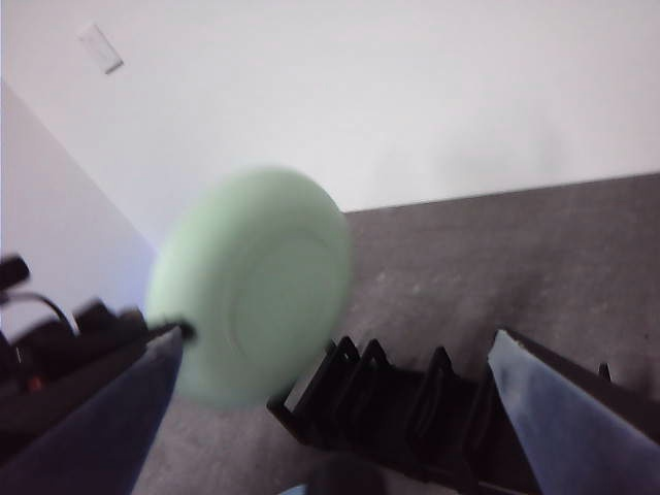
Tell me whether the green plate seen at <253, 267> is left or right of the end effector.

Left.

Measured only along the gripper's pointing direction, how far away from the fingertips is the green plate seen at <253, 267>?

189 mm.

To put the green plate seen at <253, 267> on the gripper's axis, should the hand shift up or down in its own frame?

Down.

